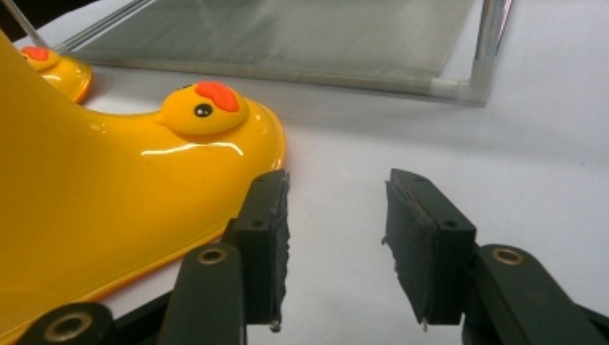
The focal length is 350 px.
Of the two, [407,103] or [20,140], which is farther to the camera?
[407,103]

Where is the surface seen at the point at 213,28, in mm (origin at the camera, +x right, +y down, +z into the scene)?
(-97, -155, 378)

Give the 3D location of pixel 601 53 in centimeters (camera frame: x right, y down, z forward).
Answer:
(18.6, -7.4, 21.5)

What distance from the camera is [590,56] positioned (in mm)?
215

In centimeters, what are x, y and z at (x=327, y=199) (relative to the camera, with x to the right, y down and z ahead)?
(1.2, 1.4, 18.4)

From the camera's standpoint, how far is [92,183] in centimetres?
16.0

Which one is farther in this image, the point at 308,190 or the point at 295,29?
the point at 295,29

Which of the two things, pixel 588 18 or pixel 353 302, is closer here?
pixel 353 302

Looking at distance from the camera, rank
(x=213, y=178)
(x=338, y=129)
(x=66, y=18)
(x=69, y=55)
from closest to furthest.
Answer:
1. (x=213, y=178)
2. (x=338, y=129)
3. (x=69, y=55)
4. (x=66, y=18)

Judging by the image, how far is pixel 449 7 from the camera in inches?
11.63

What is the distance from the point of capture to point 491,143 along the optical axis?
186 millimetres

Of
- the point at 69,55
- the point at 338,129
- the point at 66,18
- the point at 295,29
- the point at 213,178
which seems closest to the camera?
the point at 213,178

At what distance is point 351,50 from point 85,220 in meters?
0.220

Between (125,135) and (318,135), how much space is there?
0.108m

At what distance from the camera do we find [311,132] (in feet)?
0.735

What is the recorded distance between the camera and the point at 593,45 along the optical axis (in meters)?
0.221

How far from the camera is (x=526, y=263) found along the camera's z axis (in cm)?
6.5

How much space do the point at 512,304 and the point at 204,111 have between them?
159 mm

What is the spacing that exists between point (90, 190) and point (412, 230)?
5.77 inches

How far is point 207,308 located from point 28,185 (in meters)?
0.134

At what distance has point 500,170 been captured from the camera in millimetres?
172

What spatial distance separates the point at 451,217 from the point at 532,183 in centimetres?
11.7

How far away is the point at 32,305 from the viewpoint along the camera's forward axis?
0.521ft
